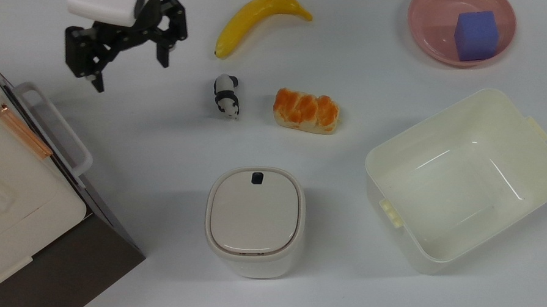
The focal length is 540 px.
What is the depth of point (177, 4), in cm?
68.0
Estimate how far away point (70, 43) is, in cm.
62.1
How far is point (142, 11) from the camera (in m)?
0.60
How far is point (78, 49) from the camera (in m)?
0.62
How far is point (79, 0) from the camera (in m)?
0.52
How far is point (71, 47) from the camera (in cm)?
62.9
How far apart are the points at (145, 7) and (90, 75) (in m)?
0.13
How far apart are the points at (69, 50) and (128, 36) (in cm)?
6.7
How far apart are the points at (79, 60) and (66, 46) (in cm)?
2.2
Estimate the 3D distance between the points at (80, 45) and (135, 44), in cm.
7.5
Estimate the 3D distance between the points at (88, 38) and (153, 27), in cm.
7.7
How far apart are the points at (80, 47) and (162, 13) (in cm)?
10.9
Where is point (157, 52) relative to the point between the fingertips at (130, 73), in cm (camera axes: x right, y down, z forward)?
3.1, -3.1, 1.5
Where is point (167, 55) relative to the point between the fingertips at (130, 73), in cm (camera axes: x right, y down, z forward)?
4.8, -2.5, 0.7
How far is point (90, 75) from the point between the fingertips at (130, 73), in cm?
6.4
